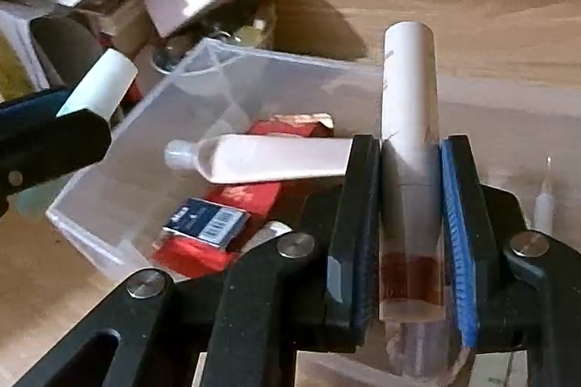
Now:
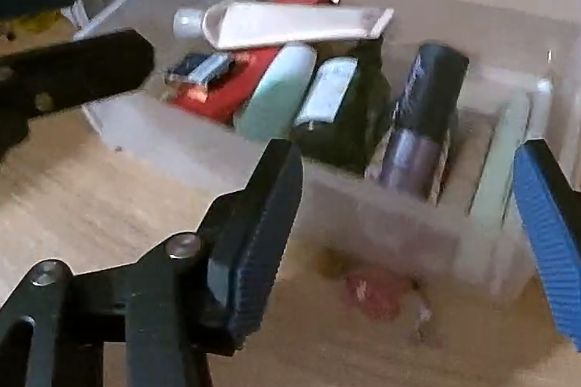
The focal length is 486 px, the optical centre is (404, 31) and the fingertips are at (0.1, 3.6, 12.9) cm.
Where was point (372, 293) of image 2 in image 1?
out of view
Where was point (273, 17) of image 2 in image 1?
[267, 151]
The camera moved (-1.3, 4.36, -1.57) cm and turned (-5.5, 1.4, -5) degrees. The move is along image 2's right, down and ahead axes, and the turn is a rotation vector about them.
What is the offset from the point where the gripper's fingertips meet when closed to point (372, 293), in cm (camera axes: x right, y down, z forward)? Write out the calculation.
In image 1: out of view, so can't triangulate
Depth: about 19.3 cm
Right of the camera: about -1.4 cm
Down from the camera: about 11.6 cm
Offset = (right, down, depth) - fingertips = (-1.4, 11.6, 19.3) - (0.1, 3.6, 12.9) = (-1.5, 8.0, 6.4) cm
Is that point where the fingertips would close? no
